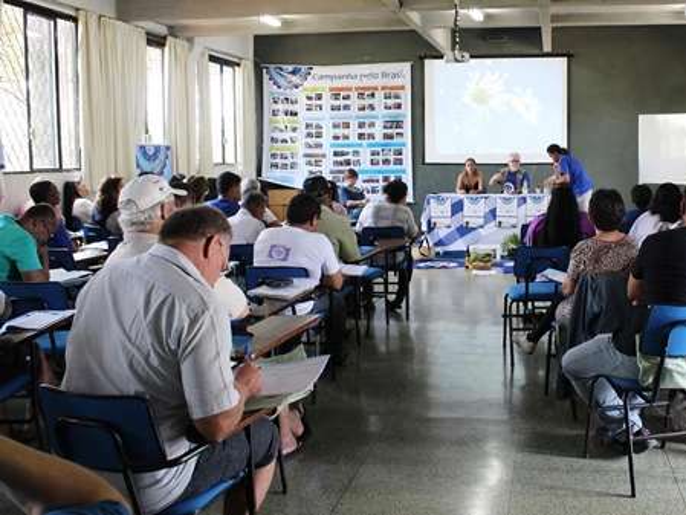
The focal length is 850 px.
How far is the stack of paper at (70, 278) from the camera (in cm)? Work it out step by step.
Edge pixels: (49, 272), (92, 274)
Real size ≈ 23.5 cm
Size in pixels = sqrt((92 - 49)^2 + (274 - 272)^2) = 43 px
Depth = focal length * real size / size in pixels = 850 * 23.5 / 43 = 464.5 cm
